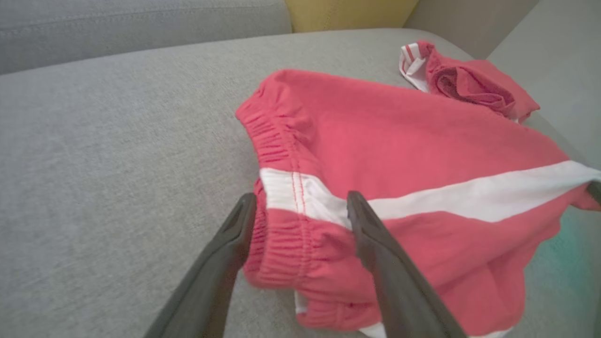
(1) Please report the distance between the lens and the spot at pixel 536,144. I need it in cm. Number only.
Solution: 17.5
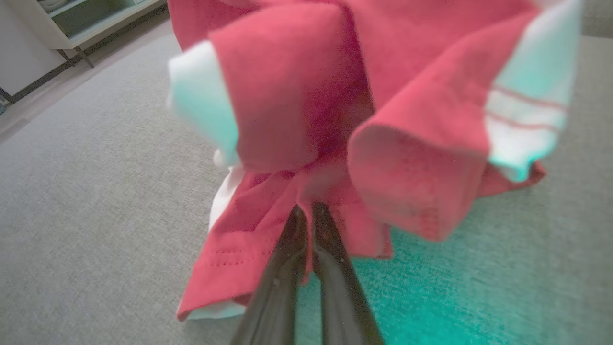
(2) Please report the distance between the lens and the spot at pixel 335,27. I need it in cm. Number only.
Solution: 6.4
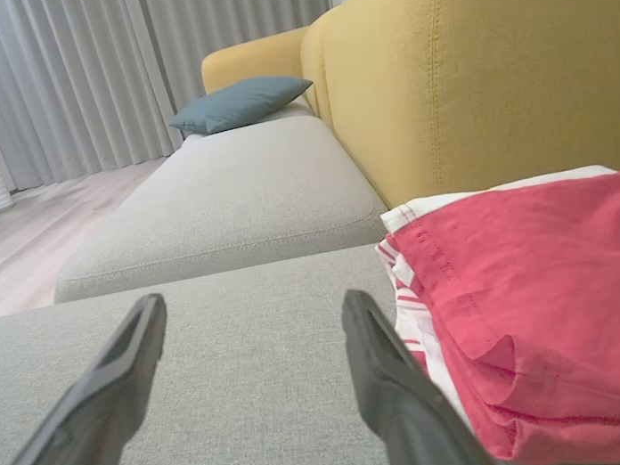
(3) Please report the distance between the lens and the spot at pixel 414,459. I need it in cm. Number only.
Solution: 7.0
